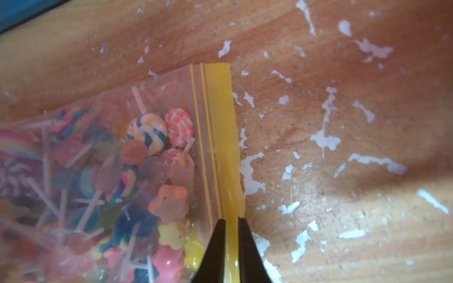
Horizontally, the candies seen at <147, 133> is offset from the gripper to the left.
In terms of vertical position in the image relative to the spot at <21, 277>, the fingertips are further up.
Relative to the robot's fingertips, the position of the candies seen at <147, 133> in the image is higher.
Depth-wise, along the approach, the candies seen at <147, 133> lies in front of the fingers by 31 millimeters.
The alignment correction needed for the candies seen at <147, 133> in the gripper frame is 53 millimeters left and 43 millimeters up.
